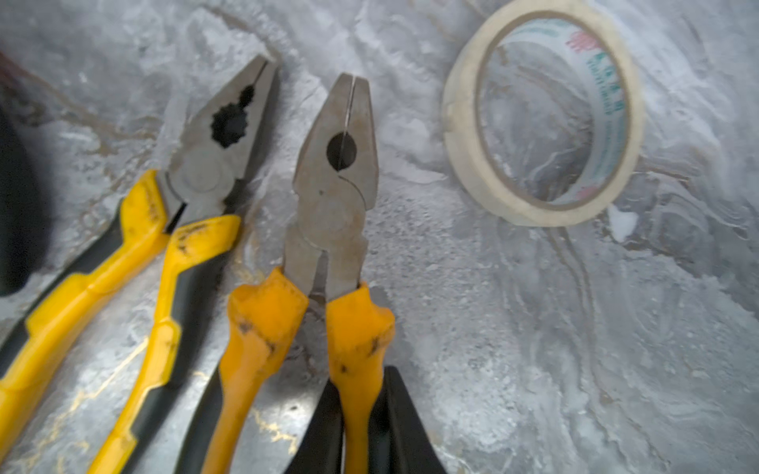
The lateral shift required before the jaws line up with the tape roll @ x=542, y=114 is 9.0 cm to the right.
The lateral shift required before the jaws line up with the yellow-handled pliers @ x=206, y=164 is 5.5 cm to the left.
Counting only the direction the gripper points, the tape roll @ x=542, y=114 is ahead of the jaw tips by 8.7 cm.
